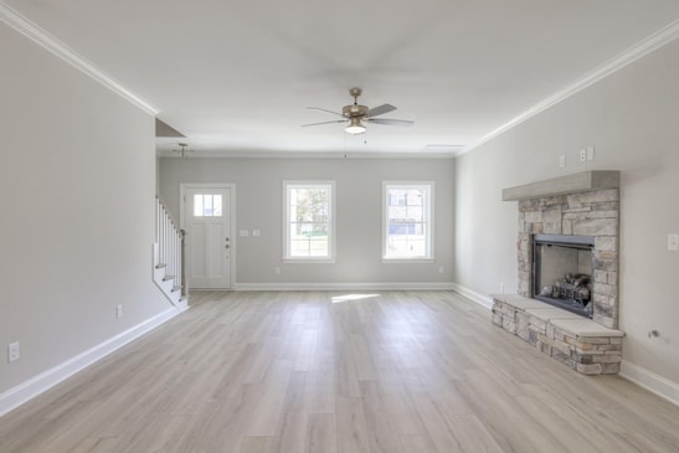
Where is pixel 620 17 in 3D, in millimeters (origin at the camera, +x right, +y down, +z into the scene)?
(1987, -1476, 2623)

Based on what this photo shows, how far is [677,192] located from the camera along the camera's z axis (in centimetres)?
275

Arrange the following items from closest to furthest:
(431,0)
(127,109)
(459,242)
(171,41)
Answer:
1. (431,0)
2. (171,41)
3. (127,109)
4. (459,242)

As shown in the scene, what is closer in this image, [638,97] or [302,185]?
[638,97]

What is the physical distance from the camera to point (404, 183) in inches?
297

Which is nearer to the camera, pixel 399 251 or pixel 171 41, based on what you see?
pixel 171 41

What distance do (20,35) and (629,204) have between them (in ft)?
16.5

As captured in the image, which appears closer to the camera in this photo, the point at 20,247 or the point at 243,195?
the point at 20,247

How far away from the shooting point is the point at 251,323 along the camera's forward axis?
4.93 meters

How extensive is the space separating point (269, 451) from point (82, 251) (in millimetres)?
2551

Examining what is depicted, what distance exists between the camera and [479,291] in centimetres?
630

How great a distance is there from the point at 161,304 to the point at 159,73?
2.96m

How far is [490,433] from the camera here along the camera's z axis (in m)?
2.26

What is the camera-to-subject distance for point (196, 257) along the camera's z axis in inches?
293

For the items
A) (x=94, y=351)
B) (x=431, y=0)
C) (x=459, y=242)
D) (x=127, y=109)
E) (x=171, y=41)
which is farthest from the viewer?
(x=459, y=242)

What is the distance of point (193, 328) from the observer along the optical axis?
184 inches

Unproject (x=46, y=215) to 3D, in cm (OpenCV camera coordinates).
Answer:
(-235, -9, 292)

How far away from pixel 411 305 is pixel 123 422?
4433 mm

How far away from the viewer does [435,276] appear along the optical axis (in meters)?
7.56

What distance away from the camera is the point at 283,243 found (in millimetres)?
7474

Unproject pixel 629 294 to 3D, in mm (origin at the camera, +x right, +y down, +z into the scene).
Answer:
(2520, 594, 3179)

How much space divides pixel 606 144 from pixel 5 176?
16.2ft

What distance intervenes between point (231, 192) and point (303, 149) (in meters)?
1.74
